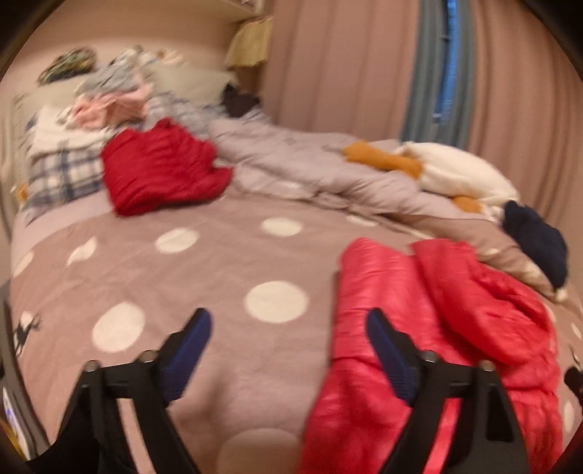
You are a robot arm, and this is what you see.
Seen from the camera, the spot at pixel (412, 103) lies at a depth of nine hundred fourteen millimetres.
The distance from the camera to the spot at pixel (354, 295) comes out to two hundred ten millimetres.
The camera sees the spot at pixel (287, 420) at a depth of one hundred forty-two millimetres.
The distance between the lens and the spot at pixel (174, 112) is six hundred seventy-four millimetres.
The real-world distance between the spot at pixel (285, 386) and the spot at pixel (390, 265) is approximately one hundred sixty millimetres.
